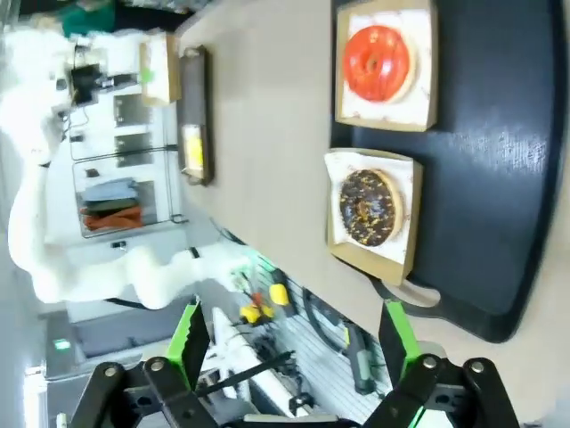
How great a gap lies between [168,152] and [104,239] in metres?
1.434

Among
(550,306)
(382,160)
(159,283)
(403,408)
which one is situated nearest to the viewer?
(403,408)

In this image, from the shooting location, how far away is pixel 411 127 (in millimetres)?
295

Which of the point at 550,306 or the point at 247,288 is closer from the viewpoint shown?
the point at 550,306

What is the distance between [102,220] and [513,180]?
4196 millimetres

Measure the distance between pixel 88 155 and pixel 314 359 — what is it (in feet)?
12.629

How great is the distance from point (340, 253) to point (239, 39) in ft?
1.621

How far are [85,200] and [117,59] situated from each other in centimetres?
179.8

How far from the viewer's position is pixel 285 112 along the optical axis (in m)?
0.520

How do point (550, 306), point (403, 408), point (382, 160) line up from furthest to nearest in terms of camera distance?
1. point (382, 160)
2. point (550, 306)
3. point (403, 408)

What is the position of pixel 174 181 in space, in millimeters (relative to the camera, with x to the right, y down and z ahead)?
(-1555, -536, 4159)

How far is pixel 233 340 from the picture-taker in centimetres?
116.7

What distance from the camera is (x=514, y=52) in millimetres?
210

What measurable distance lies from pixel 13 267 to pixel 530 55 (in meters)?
4.567

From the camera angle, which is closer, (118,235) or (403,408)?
(403,408)

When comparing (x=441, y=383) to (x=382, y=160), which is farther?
(x=382, y=160)

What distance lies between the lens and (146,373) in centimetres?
9.3

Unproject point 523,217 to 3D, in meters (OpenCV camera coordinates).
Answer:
(0.213, -0.004, 0.241)

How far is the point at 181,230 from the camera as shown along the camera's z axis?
4.223 meters

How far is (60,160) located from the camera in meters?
3.227

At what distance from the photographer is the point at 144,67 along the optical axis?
0.559 metres

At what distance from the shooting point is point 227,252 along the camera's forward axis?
1048 millimetres

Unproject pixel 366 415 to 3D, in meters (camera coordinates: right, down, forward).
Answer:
(0.194, 0.487, 0.697)
